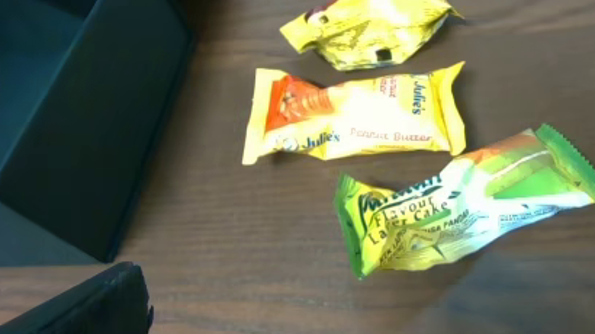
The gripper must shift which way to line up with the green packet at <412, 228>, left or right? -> Right
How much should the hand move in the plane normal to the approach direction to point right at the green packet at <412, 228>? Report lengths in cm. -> 1.9 cm right / 5.3 cm down
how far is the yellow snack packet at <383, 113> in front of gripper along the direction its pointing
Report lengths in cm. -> Approximately 16.0 cm
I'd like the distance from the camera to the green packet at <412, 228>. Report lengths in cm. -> Approximately 20.2 cm
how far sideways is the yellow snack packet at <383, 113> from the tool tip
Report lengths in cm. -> 0.7 cm right
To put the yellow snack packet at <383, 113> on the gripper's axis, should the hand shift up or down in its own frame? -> Down
